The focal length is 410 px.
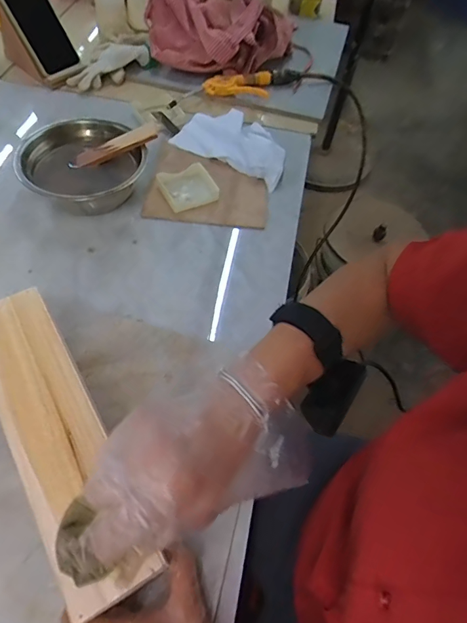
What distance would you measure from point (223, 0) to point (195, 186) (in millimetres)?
446

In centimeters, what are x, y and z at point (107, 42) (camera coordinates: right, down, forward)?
(-26.2, -55.8, 85.8)

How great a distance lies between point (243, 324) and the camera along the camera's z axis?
19.99 inches

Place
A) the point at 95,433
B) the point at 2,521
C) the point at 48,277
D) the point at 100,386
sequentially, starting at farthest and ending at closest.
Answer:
the point at 48,277
the point at 100,386
the point at 2,521
the point at 95,433

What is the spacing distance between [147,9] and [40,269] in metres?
0.604

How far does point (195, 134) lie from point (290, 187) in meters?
0.191

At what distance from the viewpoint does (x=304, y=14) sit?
104.4 cm

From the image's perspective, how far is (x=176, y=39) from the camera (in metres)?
0.811

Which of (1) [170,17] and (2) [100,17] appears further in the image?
(2) [100,17]

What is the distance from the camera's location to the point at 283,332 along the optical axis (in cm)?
32.9

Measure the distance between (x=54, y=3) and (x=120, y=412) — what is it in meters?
1.063

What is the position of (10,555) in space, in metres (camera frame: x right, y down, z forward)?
(-0.192, 0.210, 0.356)

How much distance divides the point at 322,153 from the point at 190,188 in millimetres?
1479

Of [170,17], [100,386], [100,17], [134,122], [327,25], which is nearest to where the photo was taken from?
[100,386]

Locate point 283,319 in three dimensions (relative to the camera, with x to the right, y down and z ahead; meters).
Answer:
(0.041, 0.007, 0.340)

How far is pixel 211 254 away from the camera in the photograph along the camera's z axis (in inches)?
22.89

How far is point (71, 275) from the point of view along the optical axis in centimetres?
54.4

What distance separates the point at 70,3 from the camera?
1001mm

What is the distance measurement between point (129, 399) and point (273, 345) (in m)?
0.198

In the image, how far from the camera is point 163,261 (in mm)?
566

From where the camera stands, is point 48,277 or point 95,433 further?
point 48,277

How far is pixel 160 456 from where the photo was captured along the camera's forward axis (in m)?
0.250
